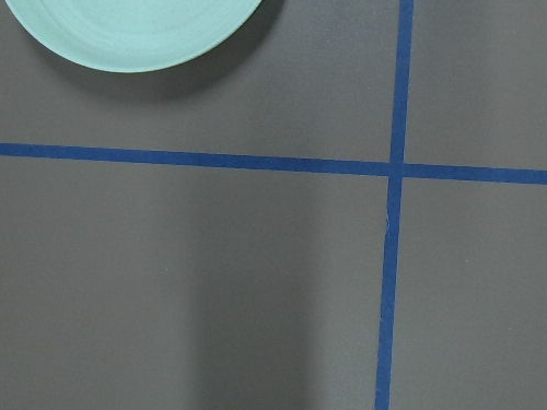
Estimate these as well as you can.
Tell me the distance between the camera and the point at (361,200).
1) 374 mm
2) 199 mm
1)
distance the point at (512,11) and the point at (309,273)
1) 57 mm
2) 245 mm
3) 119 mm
2)
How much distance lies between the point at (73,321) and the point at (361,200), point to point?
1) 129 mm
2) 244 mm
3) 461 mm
2)
